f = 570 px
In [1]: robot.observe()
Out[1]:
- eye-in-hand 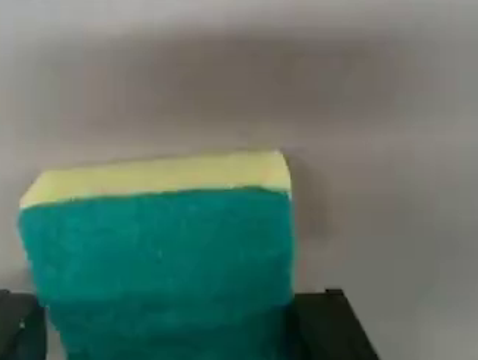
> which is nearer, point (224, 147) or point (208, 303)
Point (208, 303)
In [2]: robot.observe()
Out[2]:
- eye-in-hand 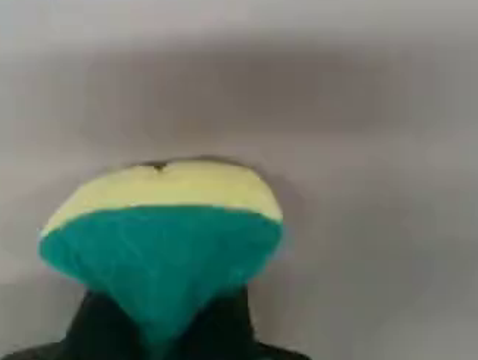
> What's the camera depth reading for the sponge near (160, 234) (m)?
0.133 meters
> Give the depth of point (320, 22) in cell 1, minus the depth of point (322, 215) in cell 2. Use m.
-0.026 meters
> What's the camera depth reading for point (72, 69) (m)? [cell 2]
0.159 meters
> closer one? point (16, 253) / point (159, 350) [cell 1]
Point (159, 350)
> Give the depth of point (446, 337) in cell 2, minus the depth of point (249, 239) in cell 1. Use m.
0.056 meters
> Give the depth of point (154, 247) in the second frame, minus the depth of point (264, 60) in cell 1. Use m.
-0.021 meters
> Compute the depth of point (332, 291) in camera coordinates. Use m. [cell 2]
0.184 meters
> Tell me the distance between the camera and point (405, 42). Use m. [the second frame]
0.161 meters
